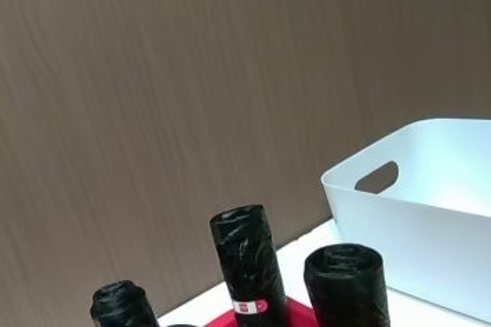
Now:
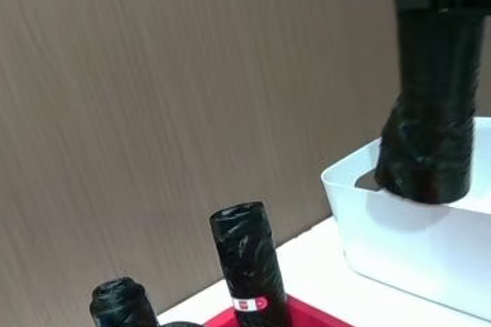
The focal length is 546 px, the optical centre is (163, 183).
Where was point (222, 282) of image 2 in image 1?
[223, 284]
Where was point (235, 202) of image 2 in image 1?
[235, 204]
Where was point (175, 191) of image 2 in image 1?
[176, 193]
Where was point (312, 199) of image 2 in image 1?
[313, 201]
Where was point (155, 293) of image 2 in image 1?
[155, 295]
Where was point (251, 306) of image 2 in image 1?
[251, 309]
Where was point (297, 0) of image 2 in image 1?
[297, 3]
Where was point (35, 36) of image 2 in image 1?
[35, 39]
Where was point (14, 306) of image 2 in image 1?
[15, 309]
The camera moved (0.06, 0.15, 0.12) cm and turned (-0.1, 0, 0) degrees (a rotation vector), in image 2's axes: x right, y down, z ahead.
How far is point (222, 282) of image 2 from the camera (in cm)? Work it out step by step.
Same point in image 1: (223, 284)
Lens distortion: small
With the camera's turn undone = (223, 284) rotated by (0.1, 0, 0) degrees = (223, 283)
Shift in x = 223 - 222 = 1 px, too small to triangulate
Depth: about 67.1 cm
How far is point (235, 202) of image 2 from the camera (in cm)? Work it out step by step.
Same point in image 1: (235, 204)
Lens distortion: small
With the camera's turn undone = (235, 204) rotated by (0.1, 0, 0) degrees = (235, 203)
Shift in y = 203 - 202 = 1 px, too small to triangulate
Depth: about 66.3 cm
